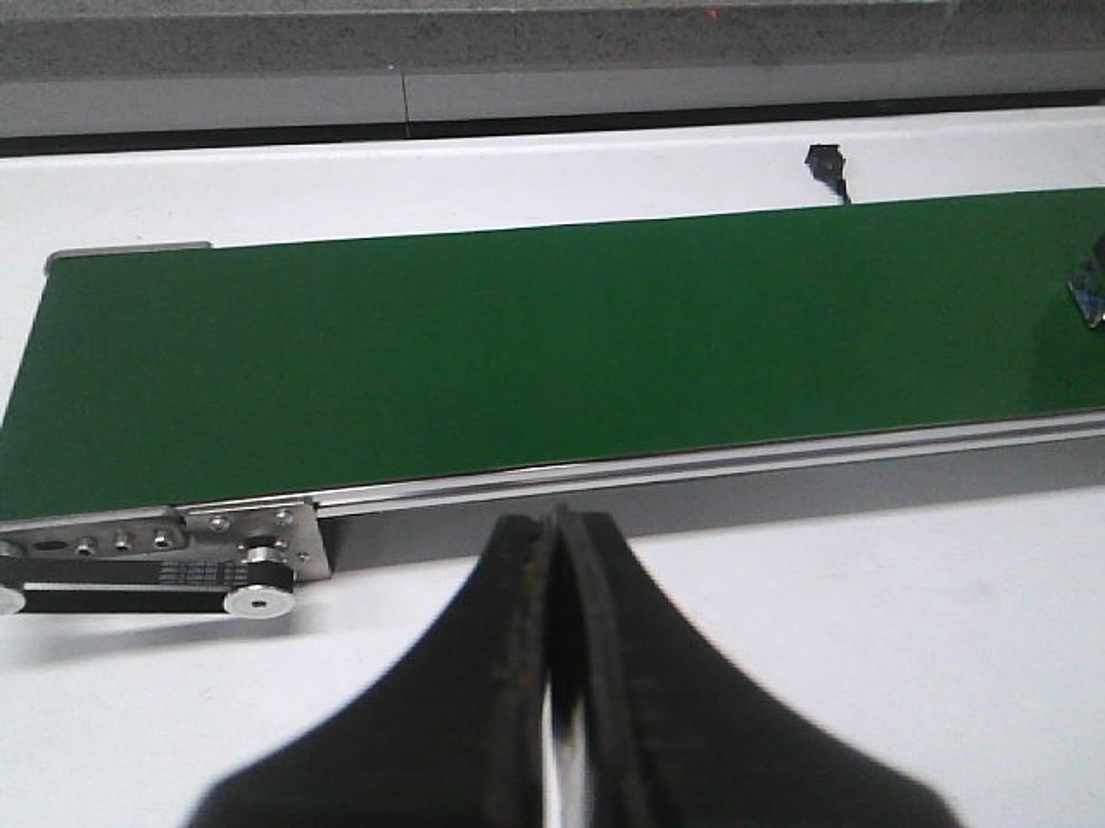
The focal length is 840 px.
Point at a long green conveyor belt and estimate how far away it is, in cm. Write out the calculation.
Pixel: (244, 371)
Opposite edges: (14, 391), (1066, 288)
Apparent span = sqrt((1066 - 14)^2 + (391 - 288)^2) = 1057 px
Physical span ≈ 49.6 cm
Distance = focal length * physical span / apparent span = 840 * 49.6 / 1057 = 39.4 cm
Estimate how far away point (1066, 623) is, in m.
0.391
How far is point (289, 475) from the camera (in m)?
0.346
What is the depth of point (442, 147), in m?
0.596
